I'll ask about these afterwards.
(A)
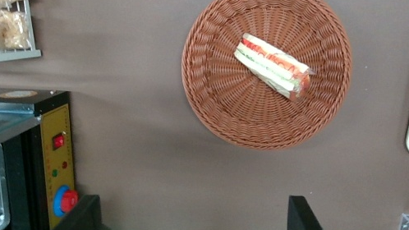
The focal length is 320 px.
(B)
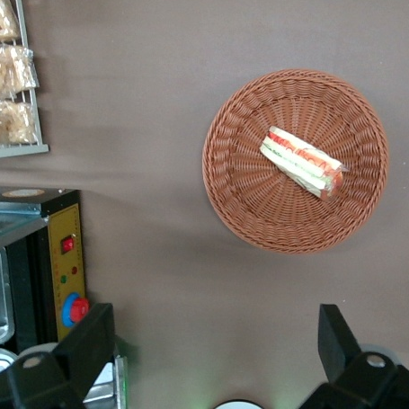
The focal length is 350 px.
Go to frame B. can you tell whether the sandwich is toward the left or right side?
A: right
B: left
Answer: A: right
